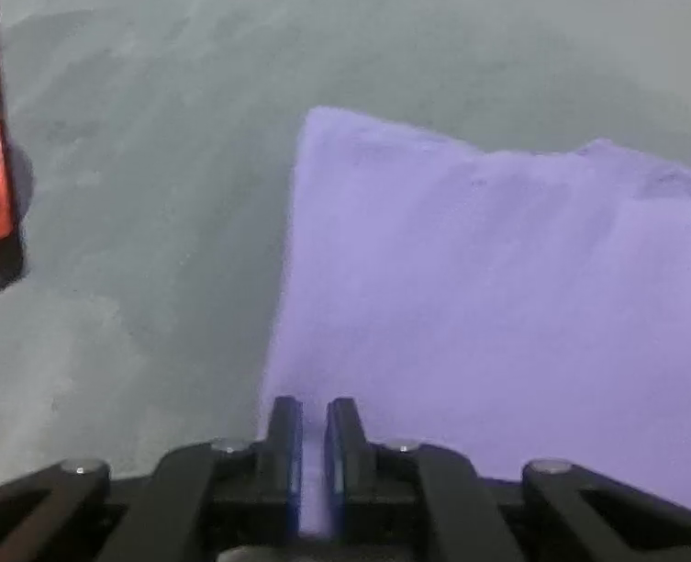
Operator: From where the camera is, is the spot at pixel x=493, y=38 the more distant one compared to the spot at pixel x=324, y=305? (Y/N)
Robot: Y
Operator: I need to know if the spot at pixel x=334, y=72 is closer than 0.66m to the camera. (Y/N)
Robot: Y
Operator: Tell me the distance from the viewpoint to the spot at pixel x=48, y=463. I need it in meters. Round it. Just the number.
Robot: 0.16
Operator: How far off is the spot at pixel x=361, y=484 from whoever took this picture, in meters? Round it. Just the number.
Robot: 0.11
